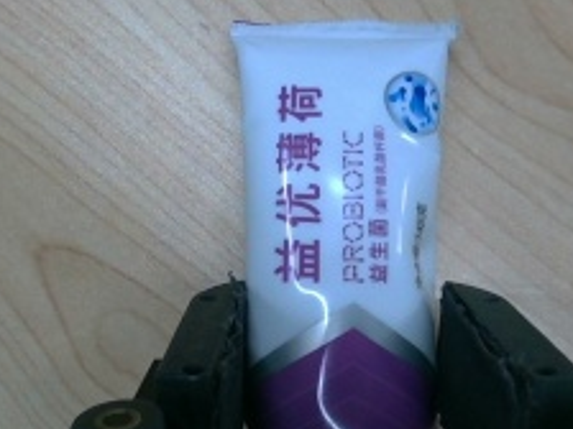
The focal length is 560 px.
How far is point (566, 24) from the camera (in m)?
0.121
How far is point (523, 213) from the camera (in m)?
0.117
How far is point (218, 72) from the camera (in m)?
0.122
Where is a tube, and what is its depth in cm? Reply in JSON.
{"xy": [344, 80], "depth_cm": 10.6}
